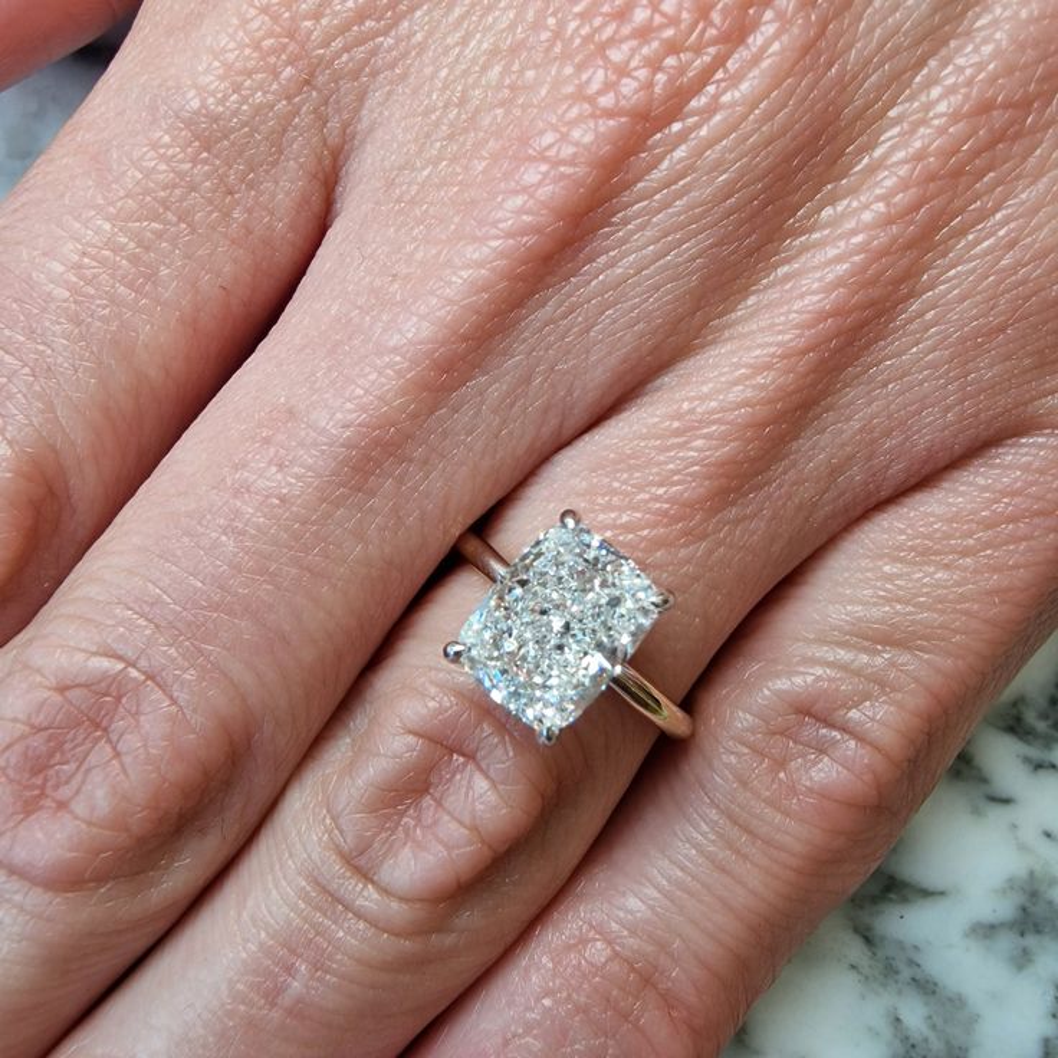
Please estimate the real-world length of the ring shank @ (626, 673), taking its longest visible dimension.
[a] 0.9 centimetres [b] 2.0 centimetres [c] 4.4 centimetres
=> b
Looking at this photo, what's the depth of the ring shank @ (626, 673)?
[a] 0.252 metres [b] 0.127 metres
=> b
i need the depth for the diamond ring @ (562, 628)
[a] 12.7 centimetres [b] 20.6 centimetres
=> a
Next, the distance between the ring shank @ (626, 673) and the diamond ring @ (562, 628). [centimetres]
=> 0.5 centimetres
